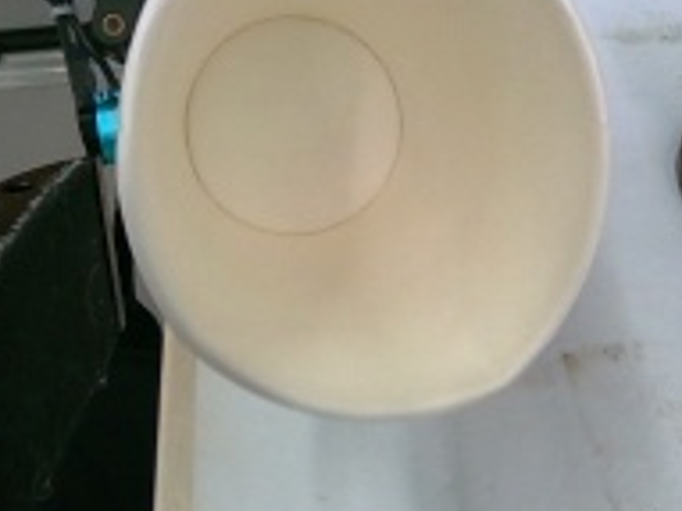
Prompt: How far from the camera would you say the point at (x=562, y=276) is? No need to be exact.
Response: ~0.13 m

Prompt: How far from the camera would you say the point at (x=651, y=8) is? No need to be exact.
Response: ~0.40 m

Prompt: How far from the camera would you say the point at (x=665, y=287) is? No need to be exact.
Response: ~0.30 m

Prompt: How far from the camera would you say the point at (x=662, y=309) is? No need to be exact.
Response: ~0.30 m

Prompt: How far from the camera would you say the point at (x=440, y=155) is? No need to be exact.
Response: ~0.16 m

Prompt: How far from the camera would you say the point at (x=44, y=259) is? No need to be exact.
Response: ~0.08 m

